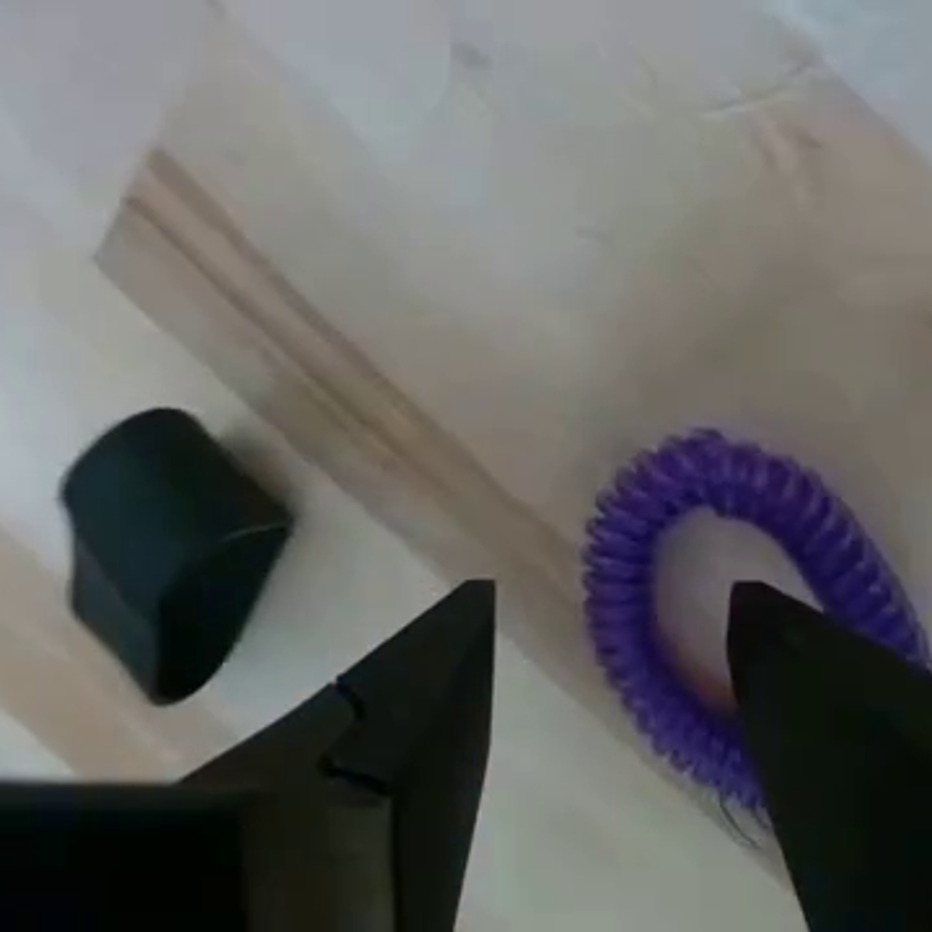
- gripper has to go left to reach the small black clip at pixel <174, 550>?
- Yes.
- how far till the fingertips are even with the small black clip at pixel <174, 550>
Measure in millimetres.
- ~6 millimetres.
